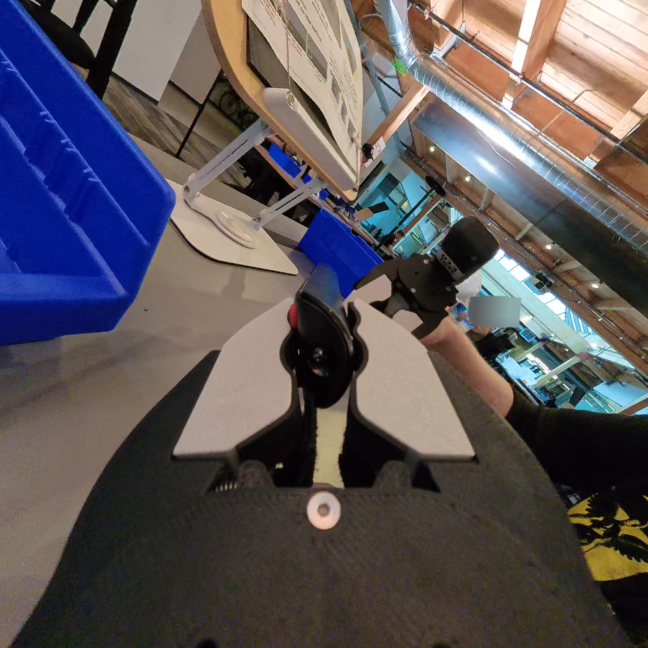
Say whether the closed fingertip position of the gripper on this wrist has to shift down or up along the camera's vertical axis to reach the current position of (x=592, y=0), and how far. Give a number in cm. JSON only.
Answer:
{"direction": "up", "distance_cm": 278.3}

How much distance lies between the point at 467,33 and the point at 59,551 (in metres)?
5.688

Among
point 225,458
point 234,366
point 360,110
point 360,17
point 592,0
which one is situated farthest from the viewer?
point 360,17

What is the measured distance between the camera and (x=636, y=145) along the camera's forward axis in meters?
3.002

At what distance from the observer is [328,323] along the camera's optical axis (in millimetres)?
89

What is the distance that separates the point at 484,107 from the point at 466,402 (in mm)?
4631

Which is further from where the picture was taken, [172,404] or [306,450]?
[306,450]

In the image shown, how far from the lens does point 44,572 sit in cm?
9.3

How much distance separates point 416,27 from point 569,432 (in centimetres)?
563.9

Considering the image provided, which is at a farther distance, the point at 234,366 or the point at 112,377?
the point at 112,377

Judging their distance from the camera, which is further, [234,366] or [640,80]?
[640,80]

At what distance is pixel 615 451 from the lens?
33.9 cm

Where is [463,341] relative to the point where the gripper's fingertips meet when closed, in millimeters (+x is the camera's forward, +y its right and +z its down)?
(231, 191, 34)

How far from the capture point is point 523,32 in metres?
2.599

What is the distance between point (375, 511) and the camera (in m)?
0.049

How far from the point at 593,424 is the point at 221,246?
54.5cm

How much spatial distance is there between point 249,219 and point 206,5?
315 mm

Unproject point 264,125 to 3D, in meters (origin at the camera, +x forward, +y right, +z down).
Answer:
(0.298, -0.066, -0.217)

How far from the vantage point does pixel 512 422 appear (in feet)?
1.310

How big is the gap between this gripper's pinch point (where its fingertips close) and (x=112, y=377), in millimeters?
126

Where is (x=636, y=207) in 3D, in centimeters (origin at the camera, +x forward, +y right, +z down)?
(289.5, 333.0, -124.2)

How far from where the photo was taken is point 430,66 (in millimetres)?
3546

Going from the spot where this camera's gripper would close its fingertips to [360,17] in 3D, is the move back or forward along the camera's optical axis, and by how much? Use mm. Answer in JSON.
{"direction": "forward", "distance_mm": 4137}

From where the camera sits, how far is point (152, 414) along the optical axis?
0.234ft

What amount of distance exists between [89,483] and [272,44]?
365mm

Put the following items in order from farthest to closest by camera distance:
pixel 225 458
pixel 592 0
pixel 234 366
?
pixel 592 0 > pixel 234 366 > pixel 225 458

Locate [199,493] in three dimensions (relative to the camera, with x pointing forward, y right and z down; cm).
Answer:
(5.5, -2.5, 3.4)
